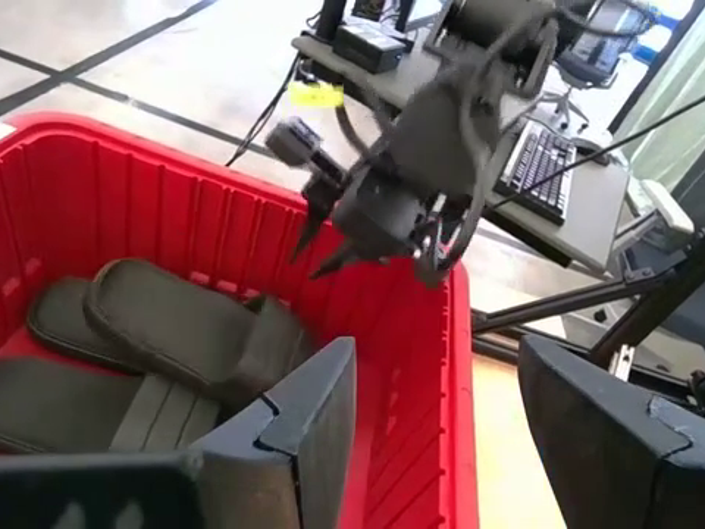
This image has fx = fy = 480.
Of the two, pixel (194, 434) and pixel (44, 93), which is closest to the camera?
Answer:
Pixel (194, 434) is in front.
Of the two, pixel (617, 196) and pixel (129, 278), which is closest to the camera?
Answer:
Pixel (129, 278) is in front.
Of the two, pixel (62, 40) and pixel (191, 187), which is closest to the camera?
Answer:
Pixel (191, 187) is in front.
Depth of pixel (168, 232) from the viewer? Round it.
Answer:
Estimated at 0.52 meters.
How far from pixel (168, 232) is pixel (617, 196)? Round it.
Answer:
Roughly 1.03 meters in a straight line.
